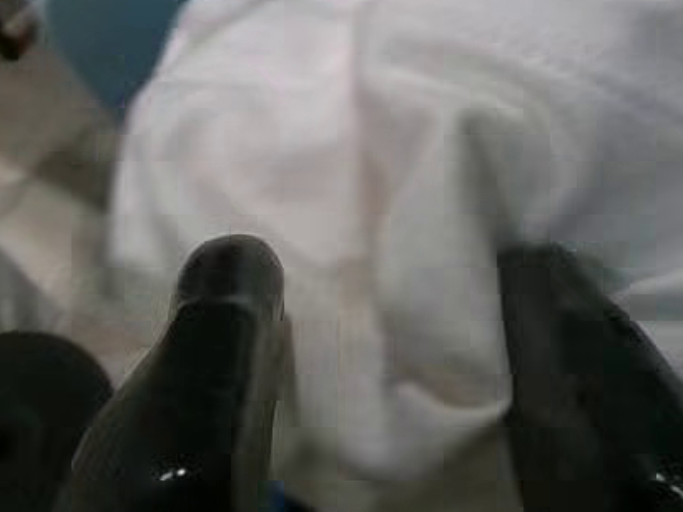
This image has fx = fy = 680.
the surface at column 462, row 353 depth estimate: 77 millimetres
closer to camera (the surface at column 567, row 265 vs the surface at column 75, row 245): The surface at column 567, row 265
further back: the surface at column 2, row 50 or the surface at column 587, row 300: The surface at column 2, row 50
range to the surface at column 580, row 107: 86 millimetres
